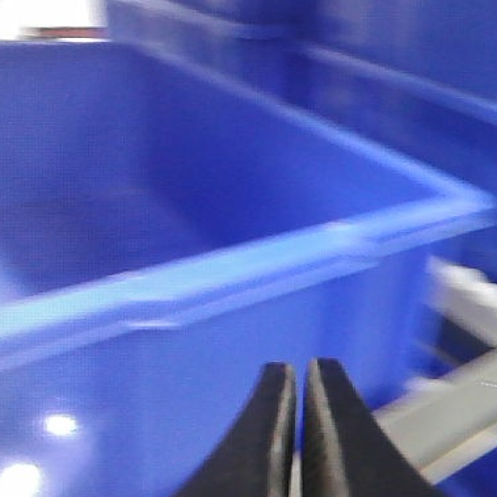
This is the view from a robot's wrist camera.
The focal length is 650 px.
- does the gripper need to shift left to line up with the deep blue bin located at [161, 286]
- Yes
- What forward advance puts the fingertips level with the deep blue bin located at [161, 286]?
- Roughly 0.15 m.
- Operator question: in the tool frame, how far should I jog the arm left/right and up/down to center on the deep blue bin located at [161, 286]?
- 0.06 m to the left, then 0.05 m down.
